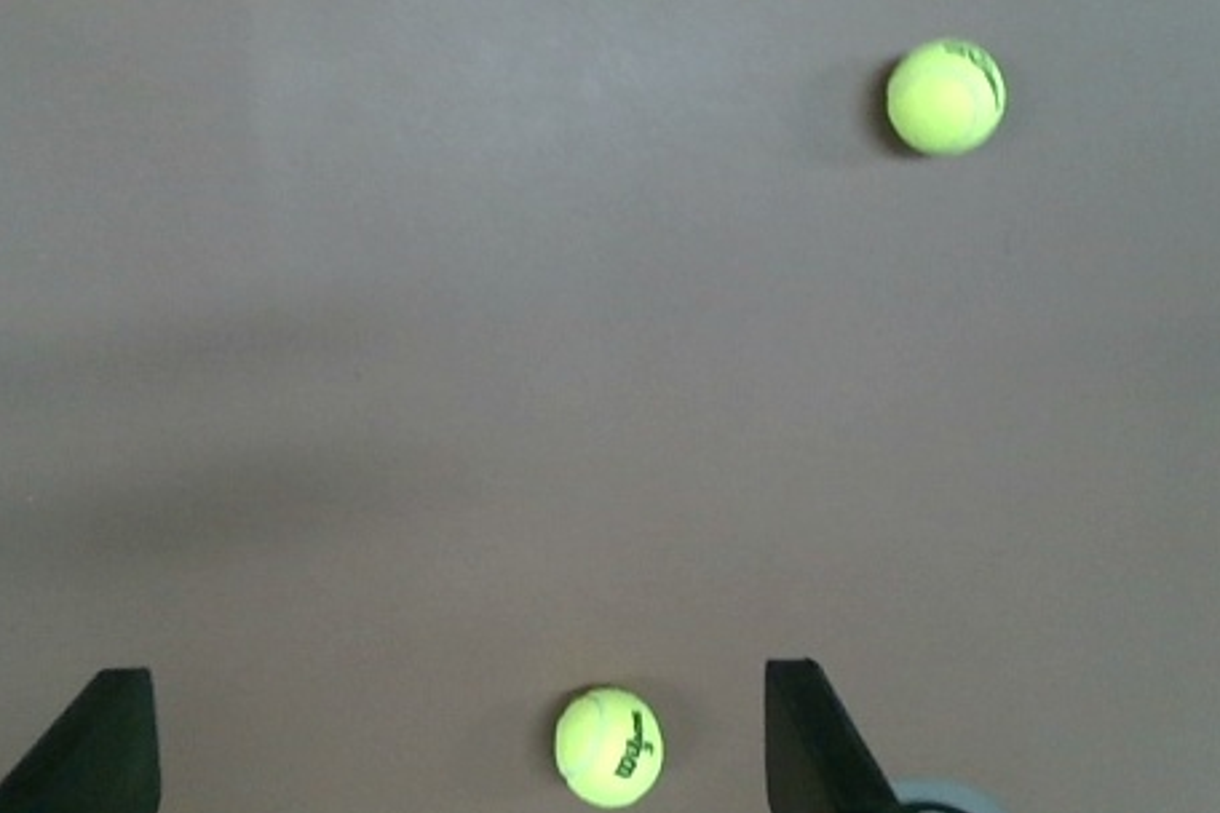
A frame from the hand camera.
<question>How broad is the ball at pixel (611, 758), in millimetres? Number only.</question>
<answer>67</answer>
